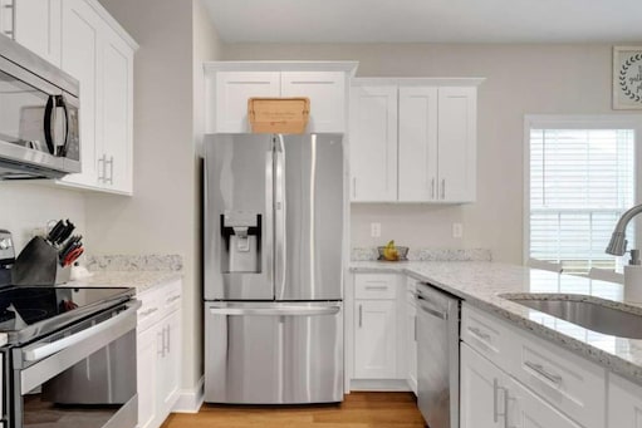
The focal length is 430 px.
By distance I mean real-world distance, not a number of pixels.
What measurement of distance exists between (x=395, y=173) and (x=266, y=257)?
4.45ft

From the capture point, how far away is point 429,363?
241cm

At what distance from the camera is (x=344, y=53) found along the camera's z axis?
390 cm

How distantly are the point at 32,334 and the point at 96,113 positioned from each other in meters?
1.51

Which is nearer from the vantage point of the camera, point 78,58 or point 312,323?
point 78,58

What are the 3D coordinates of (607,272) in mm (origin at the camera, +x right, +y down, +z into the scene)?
(1823, 379, 2840)

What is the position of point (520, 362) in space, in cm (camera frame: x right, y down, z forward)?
(68, 51, 149)

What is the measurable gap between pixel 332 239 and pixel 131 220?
1.33m

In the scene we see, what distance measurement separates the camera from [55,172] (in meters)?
1.80

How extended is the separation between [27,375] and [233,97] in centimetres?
247

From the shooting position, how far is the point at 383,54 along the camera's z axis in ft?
12.9

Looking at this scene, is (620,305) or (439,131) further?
(439,131)

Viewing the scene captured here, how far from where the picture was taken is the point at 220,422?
2628mm

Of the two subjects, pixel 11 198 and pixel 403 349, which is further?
pixel 403 349

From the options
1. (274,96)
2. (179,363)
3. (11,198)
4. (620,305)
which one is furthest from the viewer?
(274,96)

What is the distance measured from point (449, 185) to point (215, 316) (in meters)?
2.11

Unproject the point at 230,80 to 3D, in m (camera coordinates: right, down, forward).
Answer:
(-0.67, -0.98, 3.18)

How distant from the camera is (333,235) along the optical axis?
9.44 feet

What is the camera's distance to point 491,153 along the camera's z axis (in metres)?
3.96

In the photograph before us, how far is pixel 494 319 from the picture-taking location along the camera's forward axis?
66.5 inches

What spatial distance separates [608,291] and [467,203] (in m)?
1.98

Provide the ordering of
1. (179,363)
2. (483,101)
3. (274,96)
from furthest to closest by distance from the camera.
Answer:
1. (483,101)
2. (274,96)
3. (179,363)

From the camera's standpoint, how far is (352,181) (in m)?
3.54
